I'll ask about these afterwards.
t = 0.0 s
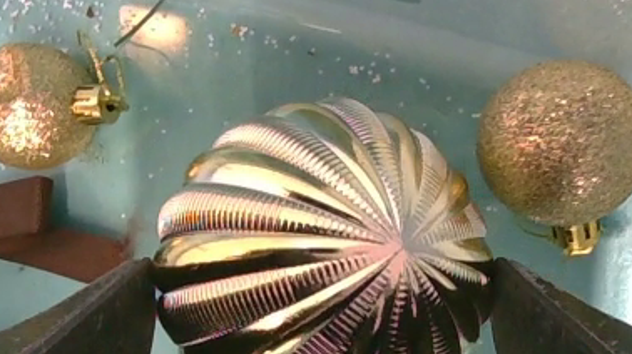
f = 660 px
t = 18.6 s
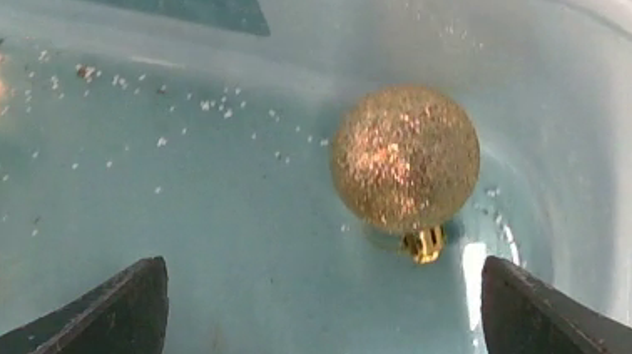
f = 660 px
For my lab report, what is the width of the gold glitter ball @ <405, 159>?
3.6 centimetres.
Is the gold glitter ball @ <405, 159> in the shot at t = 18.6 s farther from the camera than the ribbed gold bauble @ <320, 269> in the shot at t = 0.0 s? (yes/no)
Yes.
